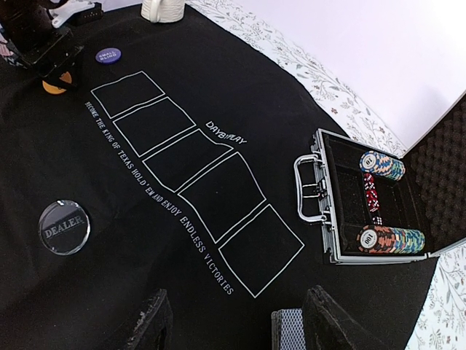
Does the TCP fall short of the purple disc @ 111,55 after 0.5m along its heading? No
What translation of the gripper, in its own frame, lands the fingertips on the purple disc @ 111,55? Left by 21.8cm / up by 12.1cm / forward by 36.1cm
